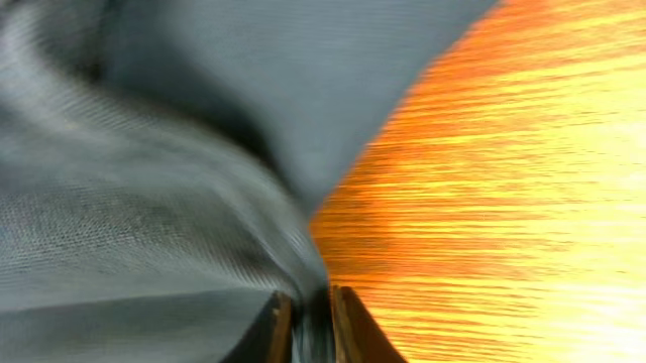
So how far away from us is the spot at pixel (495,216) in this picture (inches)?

It's about 4.1 inches away.

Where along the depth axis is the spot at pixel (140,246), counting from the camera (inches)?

Roughly 4.7 inches from the viewpoint.

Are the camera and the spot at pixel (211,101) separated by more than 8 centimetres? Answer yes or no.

yes

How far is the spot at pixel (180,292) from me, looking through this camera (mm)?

The depth is 126 millimetres.

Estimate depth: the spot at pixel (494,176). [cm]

It's about 10.3 centimetres away.

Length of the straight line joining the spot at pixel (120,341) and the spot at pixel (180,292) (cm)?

Best guess: 3.6 centimetres.

